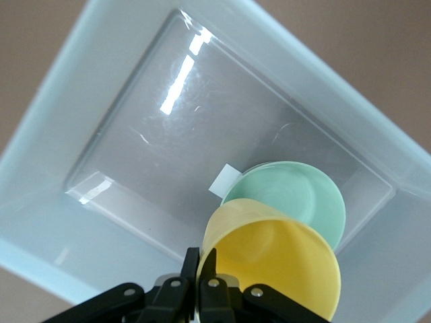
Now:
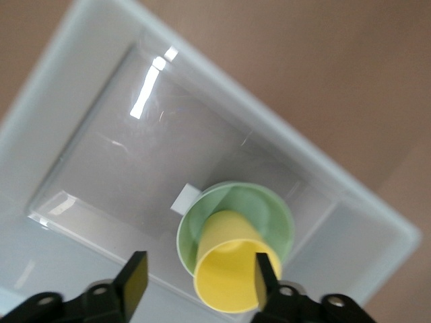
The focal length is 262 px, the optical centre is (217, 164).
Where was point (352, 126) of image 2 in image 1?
[417, 102]
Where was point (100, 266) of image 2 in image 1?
[135, 247]
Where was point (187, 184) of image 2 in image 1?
[227, 164]
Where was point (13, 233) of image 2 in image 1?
[51, 208]
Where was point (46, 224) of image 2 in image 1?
[83, 201]
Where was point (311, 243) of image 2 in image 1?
[362, 234]
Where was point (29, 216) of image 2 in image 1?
[66, 192]
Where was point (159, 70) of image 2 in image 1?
[203, 41]
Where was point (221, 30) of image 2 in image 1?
out of view
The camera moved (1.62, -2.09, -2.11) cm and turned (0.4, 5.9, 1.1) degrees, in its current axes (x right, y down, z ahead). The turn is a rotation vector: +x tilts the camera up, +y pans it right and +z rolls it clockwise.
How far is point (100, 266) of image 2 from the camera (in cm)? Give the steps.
In image 1: (135, 247)
Lens distortion: small
Corrected for the turn = (135, 247) rotated by (-0.4, -5.9, -1.1) degrees = (106, 254)
Parallax in y = 254 - 266 = -12 px
Pixels from centre = 254 - 164 = 90 px
Depth = (focal length × move down - pixels from centre × move ahead) / parallax = (262 × (-2.09) - 90 × (-2.11)) / (-12) = (-547.58 - (-189.9)) / (-12) = -357.68 / (-12) = 29.8 cm
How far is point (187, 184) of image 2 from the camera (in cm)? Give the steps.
In image 1: (227, 164)
Lens distortion: small
Corrected for the turn = (227, 164) rotated by (-0.4, -5.9, -1.1) degrees = (200, 166)
Parallax in y = 166 - 184 = -18 px
Pixels from centre = 166 - 164 = 2 px
Depth = (focal length × move down - pixels from centre × move ahead) / parallax = (262 × (-2.09) - 2 × (-2.11)) / (-18) = (-547.58 - (-4.22)) / (-18) = -543.36 / (-18) = 30.2 cm
